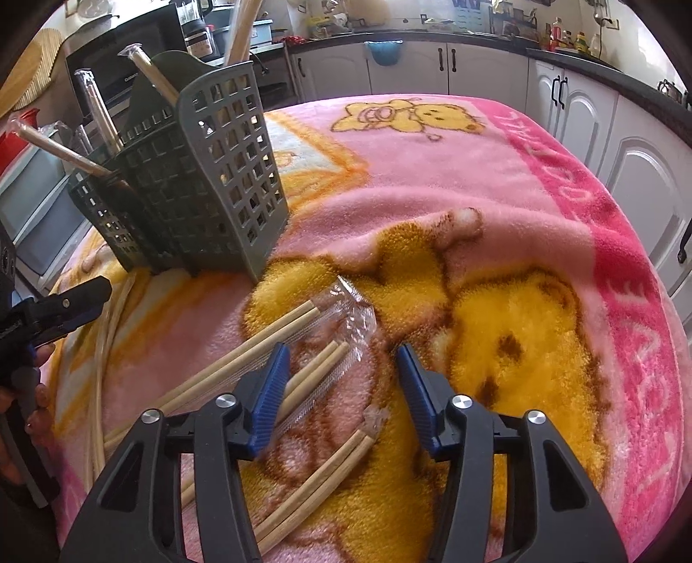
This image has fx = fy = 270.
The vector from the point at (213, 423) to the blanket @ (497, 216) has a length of 0.18 m.
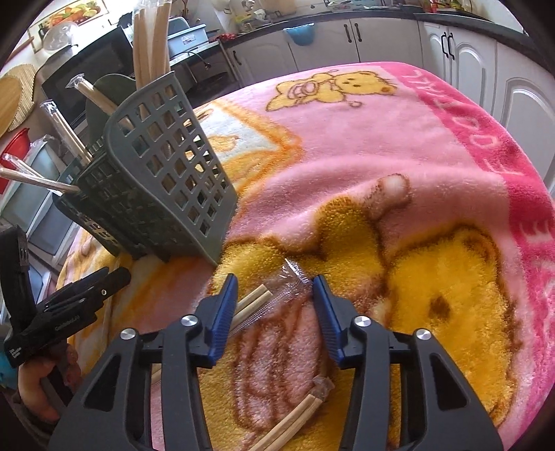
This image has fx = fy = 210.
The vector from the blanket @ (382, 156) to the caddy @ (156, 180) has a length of 0.17 m.
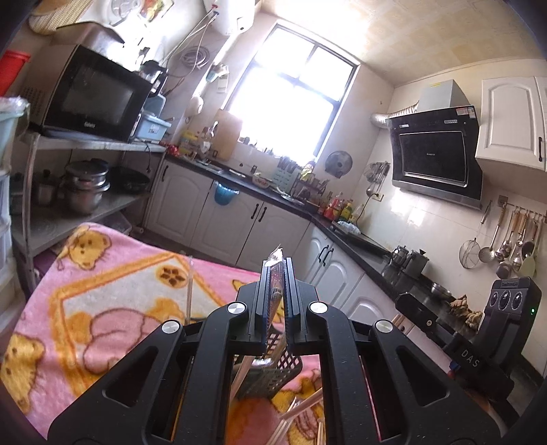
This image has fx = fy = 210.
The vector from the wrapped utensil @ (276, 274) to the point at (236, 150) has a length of 2.05 m.
